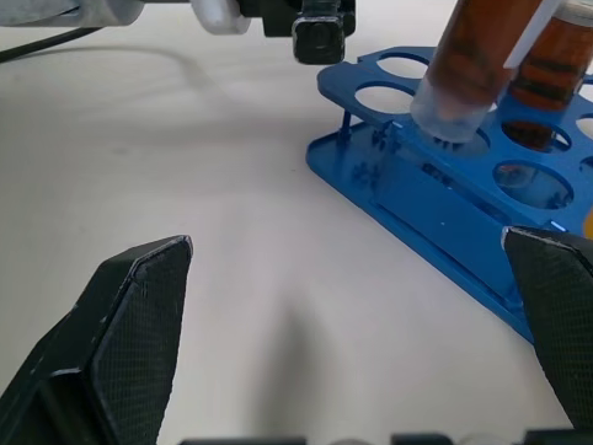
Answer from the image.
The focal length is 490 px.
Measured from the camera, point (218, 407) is 13 centimeters away.
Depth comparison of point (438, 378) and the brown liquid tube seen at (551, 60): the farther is the brown liquid tube seen at (551, 60).
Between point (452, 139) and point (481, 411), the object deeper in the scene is point (452, 139).
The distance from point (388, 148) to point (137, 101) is 14 centimeters.
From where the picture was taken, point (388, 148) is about 18 centimeters away.
